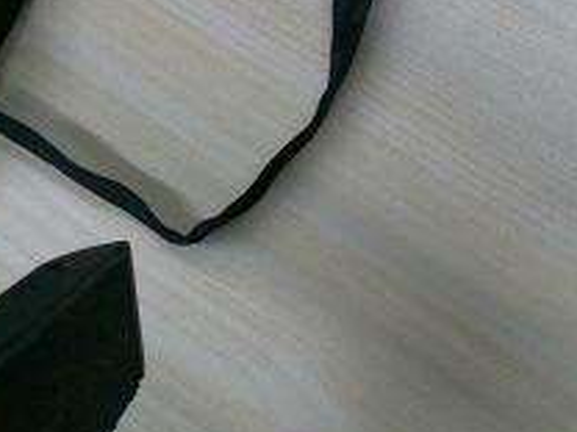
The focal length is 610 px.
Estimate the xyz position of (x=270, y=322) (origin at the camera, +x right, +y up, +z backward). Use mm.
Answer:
(-4, -28, -161)

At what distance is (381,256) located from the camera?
15.7 centimetres

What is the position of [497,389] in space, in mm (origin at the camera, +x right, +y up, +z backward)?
(54, -45, -148)

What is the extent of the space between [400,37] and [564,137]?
0.051m

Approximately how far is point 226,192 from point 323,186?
26mm

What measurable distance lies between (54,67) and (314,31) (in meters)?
0.073

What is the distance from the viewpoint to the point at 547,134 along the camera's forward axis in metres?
0.150

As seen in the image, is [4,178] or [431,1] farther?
[4,178]

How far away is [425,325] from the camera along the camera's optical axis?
6.03 inches

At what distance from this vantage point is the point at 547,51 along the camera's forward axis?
15.1 centimetres

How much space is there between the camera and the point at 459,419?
0.491ft

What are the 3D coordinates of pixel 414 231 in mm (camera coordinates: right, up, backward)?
(33, -4, -155)

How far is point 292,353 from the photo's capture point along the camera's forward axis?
0.160 metres

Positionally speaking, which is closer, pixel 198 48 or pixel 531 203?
pixel 531 203

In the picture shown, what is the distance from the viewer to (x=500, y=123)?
152mm

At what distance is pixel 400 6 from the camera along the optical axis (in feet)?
0.525

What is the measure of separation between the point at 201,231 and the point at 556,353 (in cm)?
9.6

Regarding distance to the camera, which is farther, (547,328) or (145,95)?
(145,95)

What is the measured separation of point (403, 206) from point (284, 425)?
6.6 cm

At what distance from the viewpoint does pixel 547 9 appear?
0.499 feet

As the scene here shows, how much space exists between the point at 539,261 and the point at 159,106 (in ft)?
0.360
